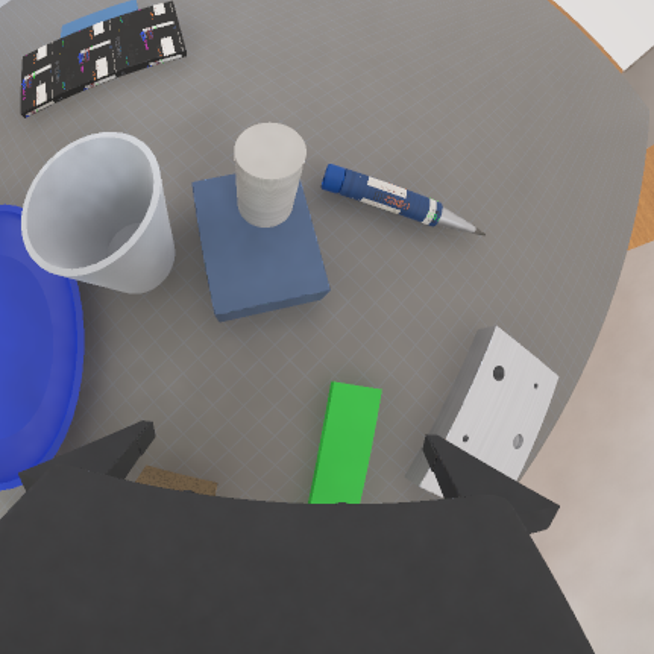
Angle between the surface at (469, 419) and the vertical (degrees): 90
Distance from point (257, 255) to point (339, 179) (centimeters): 7.5
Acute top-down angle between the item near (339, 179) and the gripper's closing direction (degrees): 12
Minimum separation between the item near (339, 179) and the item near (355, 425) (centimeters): 11.3
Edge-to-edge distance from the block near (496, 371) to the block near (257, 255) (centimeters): 10.4
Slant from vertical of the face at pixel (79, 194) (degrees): 8
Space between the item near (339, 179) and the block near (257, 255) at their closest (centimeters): 1.7
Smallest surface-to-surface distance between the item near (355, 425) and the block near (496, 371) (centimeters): 2.9
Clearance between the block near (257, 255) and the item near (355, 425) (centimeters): 4.8
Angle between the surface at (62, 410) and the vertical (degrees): 56
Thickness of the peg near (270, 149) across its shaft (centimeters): 3.1
